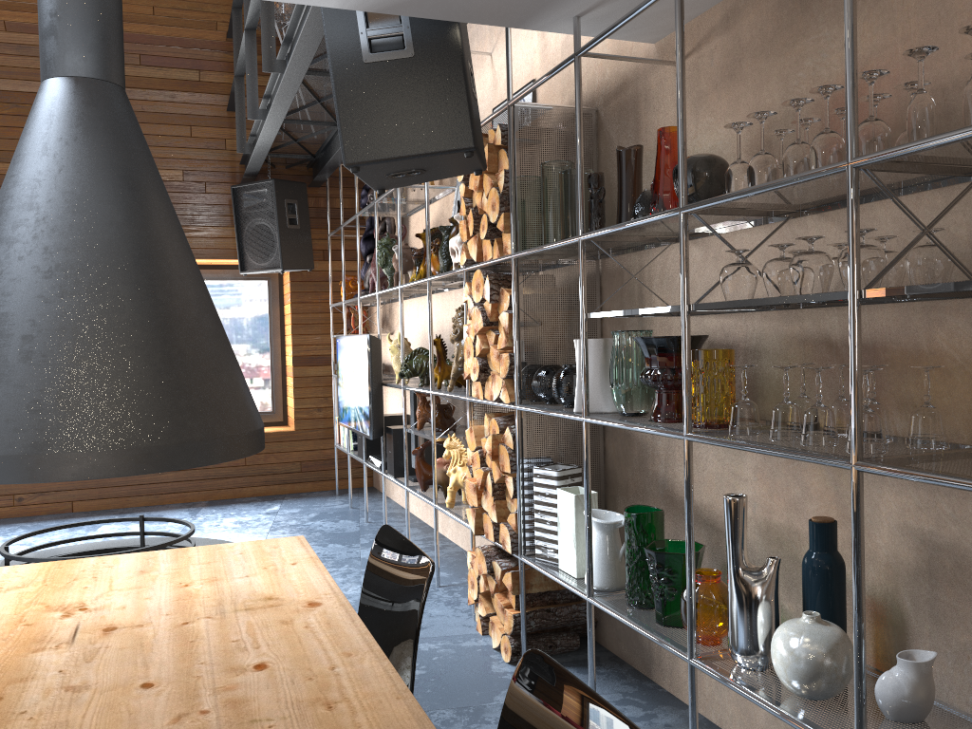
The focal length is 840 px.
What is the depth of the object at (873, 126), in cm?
166.9
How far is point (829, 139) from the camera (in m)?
1.725
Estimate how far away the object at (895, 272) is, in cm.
184.8
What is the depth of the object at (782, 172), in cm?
212.7
